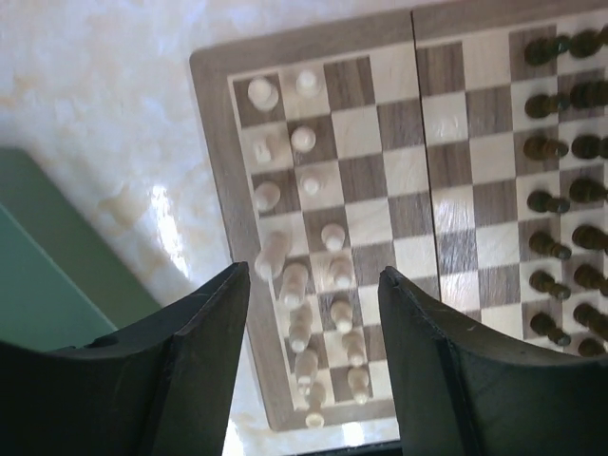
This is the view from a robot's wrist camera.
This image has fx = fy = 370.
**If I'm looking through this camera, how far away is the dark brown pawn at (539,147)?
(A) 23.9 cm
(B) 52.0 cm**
(A) 23.9 cm

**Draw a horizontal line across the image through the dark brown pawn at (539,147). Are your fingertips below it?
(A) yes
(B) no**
(A) yes

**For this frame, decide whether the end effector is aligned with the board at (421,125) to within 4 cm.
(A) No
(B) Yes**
(A) No

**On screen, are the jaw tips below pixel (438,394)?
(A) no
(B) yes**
(A) no

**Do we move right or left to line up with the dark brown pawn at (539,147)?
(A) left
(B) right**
(B) right

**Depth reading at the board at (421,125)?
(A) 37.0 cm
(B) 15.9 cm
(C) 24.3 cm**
(C) 24.3 cm

